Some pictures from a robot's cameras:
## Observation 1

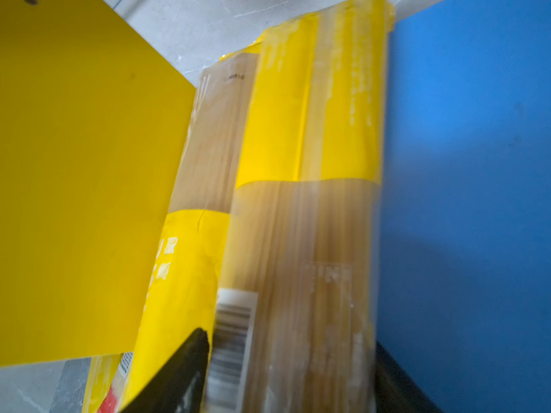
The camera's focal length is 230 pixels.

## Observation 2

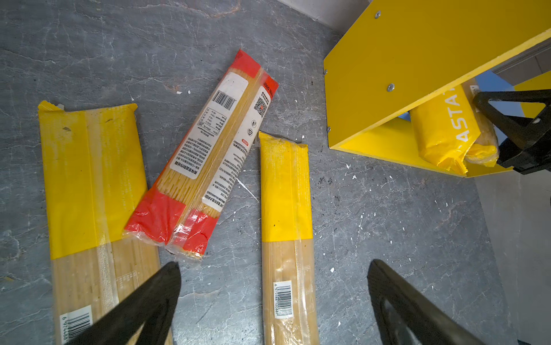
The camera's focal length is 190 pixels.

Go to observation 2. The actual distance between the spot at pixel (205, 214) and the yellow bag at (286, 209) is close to 112 mm.
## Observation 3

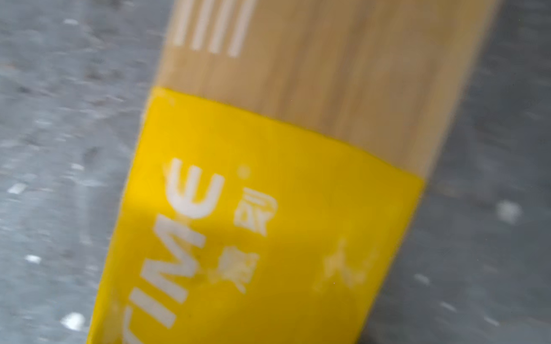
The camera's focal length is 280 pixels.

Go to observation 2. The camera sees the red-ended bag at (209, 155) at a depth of 255 mm.
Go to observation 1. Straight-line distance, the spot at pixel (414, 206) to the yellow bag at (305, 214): 53 mm.
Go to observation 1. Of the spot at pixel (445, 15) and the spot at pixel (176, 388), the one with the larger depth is the spot at pixel (445, 15).
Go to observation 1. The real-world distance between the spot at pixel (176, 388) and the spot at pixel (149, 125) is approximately 158 mm.
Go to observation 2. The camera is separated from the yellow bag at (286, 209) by 285 mm.
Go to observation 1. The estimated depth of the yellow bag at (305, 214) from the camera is 100 mm.
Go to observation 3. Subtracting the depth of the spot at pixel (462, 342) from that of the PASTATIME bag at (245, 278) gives -32 mm.
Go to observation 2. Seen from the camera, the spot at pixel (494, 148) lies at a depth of 243 mm.
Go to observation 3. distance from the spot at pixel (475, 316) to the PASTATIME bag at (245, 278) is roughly 82 mm
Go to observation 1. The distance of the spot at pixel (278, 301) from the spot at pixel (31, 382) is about 808 mm.
